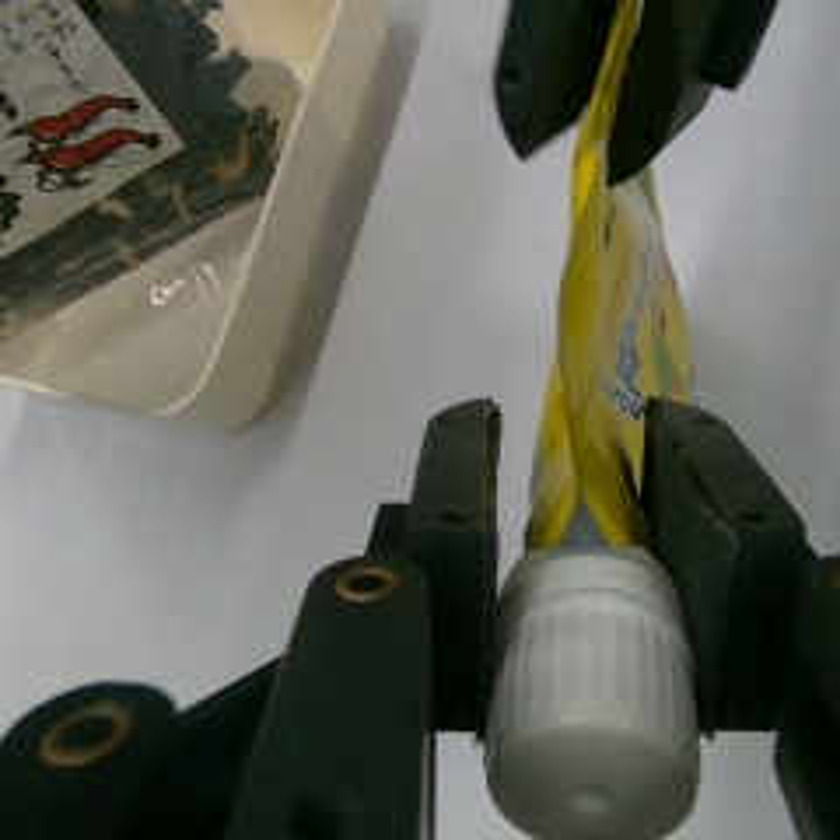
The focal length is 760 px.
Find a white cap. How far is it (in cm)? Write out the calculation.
Position in the image: (589, 733)
Opposite edges: (495, 693), (691, 693)
Apparent size = 691 - 495 = 196 px
Real size ≈ 1.9 cm
Distance from the camera = focal length * real size / apparent size = 760 * 1.9 / 196 = 7.4 cm
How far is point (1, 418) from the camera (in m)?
0.35
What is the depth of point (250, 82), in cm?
27.5
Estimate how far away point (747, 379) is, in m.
0.27
